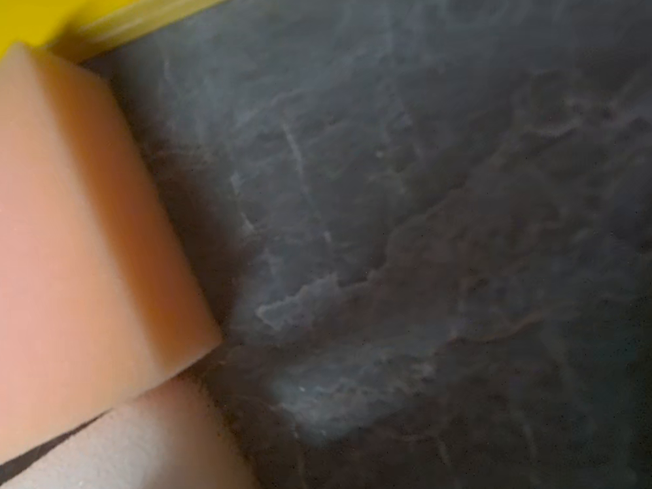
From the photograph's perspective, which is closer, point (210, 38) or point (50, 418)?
point (50, 418)

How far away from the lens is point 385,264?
9.6 centimetres

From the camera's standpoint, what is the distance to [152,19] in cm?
9.9

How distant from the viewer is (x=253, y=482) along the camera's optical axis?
0.10 meters

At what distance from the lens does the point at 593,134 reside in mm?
89

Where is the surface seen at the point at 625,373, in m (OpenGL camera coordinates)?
(0.048, -0.021, -0.089)

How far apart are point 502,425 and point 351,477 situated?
32 millimetres

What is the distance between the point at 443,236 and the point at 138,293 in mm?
59

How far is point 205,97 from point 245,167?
1.9cm

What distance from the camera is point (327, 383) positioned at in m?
0.10

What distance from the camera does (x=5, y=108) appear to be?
79mm

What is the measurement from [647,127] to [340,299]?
0.06 metres

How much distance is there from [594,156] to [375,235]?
3.6cm

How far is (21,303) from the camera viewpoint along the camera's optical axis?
0.263ft

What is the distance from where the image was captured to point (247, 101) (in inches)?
3.94

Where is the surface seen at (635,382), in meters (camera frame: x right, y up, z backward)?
(0.050, -0.022, -0.089)

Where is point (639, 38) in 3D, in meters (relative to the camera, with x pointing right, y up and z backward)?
(0.047, 0.030, -0.088)

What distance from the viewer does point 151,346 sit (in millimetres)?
76

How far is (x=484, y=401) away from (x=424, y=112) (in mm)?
53
